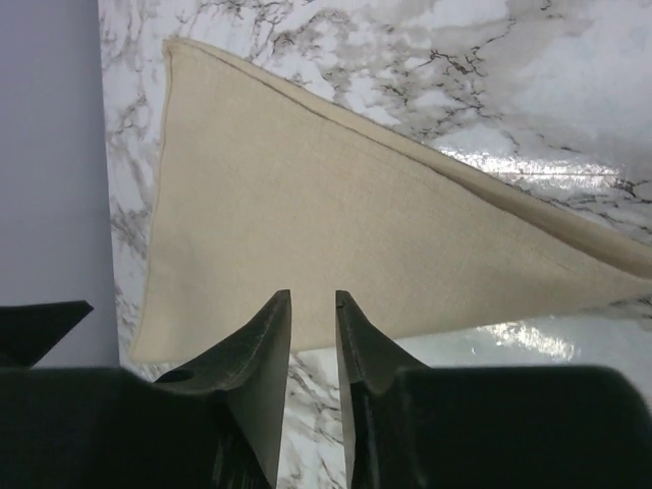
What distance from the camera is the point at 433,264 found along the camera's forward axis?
0.24 m

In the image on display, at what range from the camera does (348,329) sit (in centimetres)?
10.4

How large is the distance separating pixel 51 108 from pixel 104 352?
0.44 m

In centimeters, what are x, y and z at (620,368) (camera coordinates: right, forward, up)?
(13.1, 17.7, -5.5)

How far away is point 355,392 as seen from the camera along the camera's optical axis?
0.213ft

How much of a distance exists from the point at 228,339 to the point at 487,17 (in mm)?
200

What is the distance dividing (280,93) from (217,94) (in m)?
0.10

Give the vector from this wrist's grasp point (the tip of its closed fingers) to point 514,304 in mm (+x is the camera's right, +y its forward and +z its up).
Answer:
(103, 58, -10)

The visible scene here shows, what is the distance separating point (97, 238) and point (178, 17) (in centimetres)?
42.6

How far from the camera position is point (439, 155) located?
0.23 metres

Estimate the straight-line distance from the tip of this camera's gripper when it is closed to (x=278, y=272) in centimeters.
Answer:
20.1

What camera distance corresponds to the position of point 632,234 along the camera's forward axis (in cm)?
16.9

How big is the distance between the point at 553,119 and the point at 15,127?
690mm

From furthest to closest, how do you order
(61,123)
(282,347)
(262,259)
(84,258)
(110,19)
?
(84,258), (61,123), (110,19), (262,259), (282,347)

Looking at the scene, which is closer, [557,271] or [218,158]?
[557,271]

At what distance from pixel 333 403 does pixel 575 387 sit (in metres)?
0.31

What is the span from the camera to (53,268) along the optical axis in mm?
651

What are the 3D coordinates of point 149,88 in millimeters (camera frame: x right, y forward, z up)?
(-220, 487, 194)

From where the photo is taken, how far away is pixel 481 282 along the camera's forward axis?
0.22m

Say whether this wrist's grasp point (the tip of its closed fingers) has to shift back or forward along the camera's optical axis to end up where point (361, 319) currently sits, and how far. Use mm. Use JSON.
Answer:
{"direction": "back", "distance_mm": 37}

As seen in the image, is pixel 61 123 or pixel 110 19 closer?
pixel 110 19

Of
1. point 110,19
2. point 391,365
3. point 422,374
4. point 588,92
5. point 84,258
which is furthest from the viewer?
point 84,258

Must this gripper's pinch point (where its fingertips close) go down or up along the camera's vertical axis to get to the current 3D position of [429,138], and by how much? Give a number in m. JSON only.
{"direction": "up", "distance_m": 0.082}

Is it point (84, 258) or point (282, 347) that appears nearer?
point (282, 347)

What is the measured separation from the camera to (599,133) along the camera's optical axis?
172mm

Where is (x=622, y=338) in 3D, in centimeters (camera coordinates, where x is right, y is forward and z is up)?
(13.1, 17.6, -4.1)

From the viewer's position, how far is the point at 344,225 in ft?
0.93
